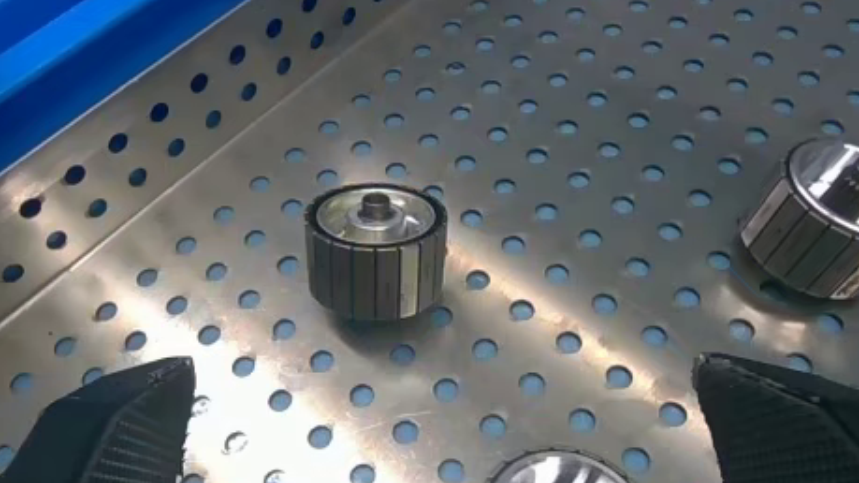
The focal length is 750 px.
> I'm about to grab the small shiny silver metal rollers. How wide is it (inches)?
1.4 inches
